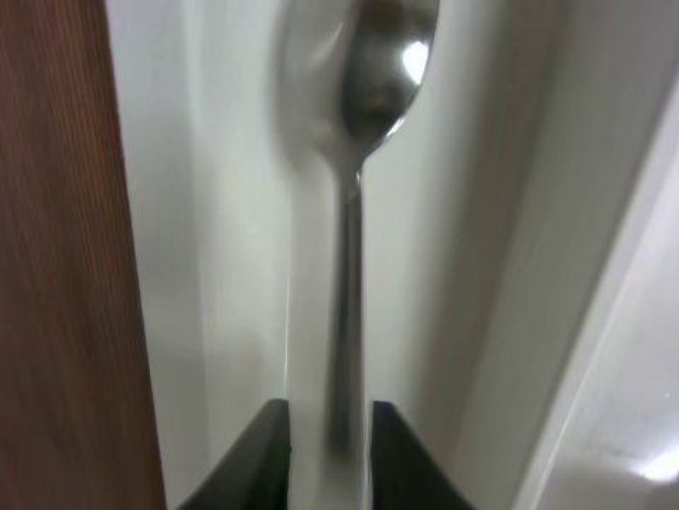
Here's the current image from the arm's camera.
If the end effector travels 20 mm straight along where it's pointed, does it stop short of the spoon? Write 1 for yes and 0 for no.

1

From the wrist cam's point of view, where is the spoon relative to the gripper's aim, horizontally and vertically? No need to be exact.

Right by 15 mm; up by 66 mm

